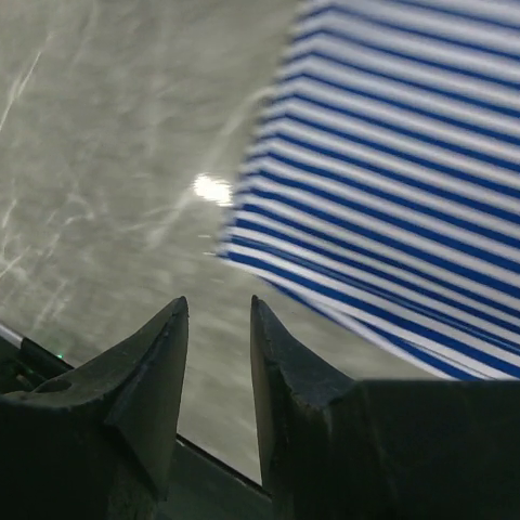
Does the fabric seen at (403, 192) lie on the left-hand or right-hand side of the gripper? -> Right.
The fabric — how far ahead of the fingertips along the approach axis? -> 6.8 cm.
